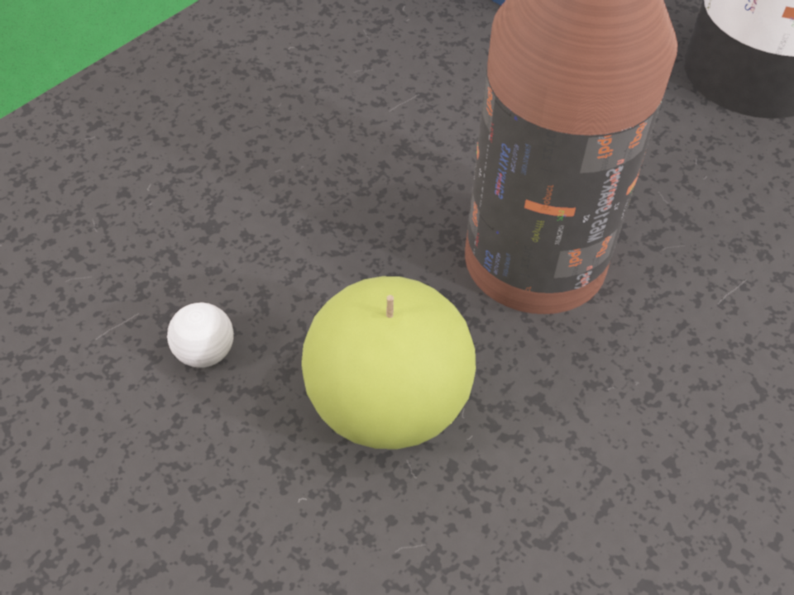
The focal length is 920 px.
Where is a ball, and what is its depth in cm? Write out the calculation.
Location: (200, 335)
Opposite edges: (168, 335), (232, 335)
Span in the image = 232 − 168 = 64 px
Actual span ≈ 2.5 cm
Distance = focal length × actual span / span in the image = 920 × 2.5 / 64 = 35.9 cm
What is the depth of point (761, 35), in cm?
44.6
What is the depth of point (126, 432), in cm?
36.2
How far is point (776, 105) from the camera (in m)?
0.47
